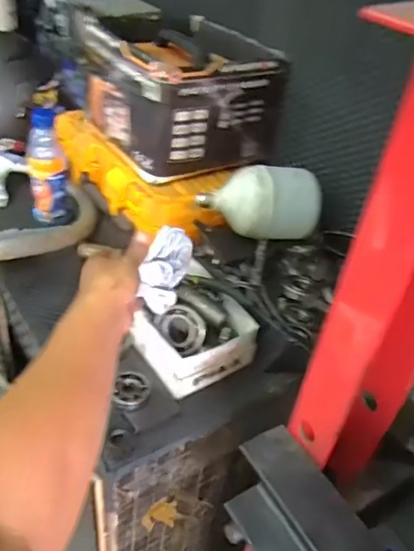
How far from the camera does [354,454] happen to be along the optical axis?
550mm

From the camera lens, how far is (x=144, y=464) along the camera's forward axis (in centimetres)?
63.6

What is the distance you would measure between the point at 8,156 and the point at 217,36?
501mm

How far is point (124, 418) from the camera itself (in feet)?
2.17

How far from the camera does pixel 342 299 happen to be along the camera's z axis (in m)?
0.41

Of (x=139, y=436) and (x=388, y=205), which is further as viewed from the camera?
(x=139, y=436)

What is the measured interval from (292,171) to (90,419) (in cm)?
55.8

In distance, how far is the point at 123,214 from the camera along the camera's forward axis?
2.995 ft

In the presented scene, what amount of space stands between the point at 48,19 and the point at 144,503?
138.9 centimetres

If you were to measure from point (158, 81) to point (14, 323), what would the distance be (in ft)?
1.50

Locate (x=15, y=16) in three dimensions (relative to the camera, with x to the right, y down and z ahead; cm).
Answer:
(-60.1, -81.5, 156.7)

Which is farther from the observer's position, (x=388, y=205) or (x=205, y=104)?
(x=205, y=104)

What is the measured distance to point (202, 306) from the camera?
0.70m

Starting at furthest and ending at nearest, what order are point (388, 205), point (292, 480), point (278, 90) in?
1. point (278, 90)
2. point (292, 480)
3. point (388, 205)

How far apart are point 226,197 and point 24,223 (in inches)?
18.63

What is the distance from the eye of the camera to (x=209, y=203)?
0.82 m

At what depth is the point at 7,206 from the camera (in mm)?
1037

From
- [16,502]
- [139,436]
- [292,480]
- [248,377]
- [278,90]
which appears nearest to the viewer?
[16,502]

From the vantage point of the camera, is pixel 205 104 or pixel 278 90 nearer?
pixel 205 104

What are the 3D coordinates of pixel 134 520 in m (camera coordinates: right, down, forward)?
(-0.101, 0.341, 0.707)

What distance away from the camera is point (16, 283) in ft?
2.72

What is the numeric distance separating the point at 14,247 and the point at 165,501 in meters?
0.47

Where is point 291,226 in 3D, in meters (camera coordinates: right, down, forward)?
(0.137, -0.081, 0.828)
